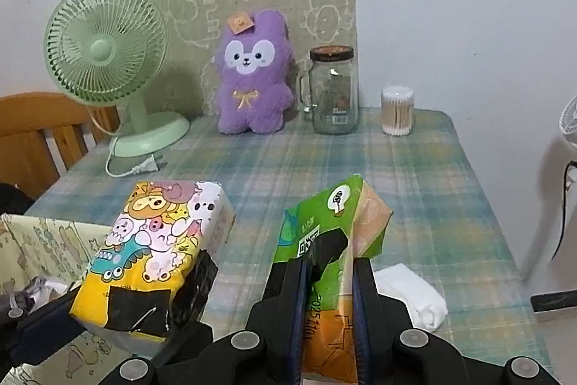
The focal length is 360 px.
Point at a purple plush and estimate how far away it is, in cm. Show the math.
Position in the image: (252, 74)
Endpoints: (218, 72), (290, 71)
Size in the image = sqrt((290 - 218)**2 + (72 - 71)**2) = 72 px
Real size ~ 12.8 cm
Distance from the camera = focal length * real size / size in the image = 360 * 12.8 / 72 = 64.0 cm
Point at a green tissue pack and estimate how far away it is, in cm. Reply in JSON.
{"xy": [333, 245], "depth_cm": 11.6}
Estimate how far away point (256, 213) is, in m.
0.432
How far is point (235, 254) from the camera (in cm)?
37.2
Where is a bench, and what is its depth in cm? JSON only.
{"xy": [418, 174], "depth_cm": 48.5}
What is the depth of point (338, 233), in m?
0.118
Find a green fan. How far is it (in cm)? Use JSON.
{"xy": [106, 51], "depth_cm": 45.4}
